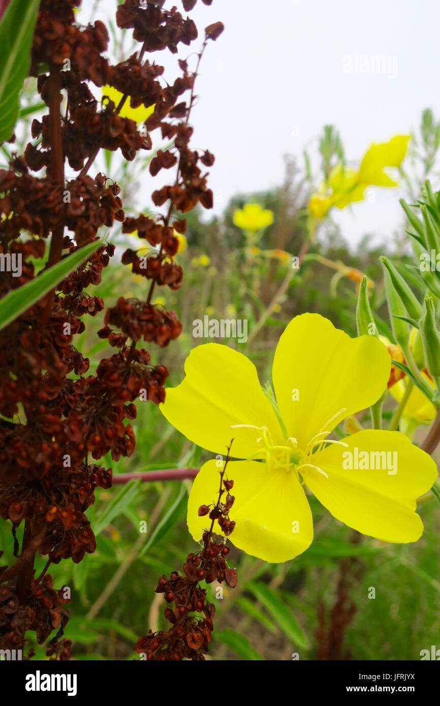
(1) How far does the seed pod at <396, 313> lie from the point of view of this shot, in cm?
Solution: About 20.3 centimetres.
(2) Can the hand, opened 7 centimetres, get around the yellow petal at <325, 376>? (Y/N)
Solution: Y.
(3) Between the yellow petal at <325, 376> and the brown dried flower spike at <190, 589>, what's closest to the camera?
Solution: The brown dried flower spike.
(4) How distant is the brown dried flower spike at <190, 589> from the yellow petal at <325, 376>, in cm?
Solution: About 6.4 centimetres.
